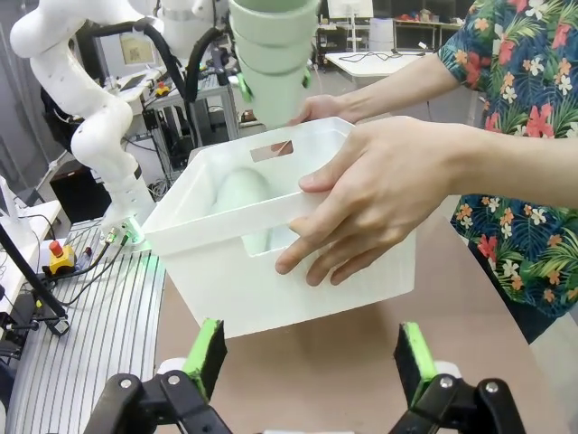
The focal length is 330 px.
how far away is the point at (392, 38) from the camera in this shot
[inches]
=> approx. 153.9 in
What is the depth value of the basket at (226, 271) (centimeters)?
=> approx. 32.5 cm
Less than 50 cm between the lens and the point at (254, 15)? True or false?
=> true
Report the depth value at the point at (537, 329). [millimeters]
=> approx. 565 mm
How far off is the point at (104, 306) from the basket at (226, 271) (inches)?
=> approx. 24.3 in
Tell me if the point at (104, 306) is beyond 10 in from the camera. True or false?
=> true
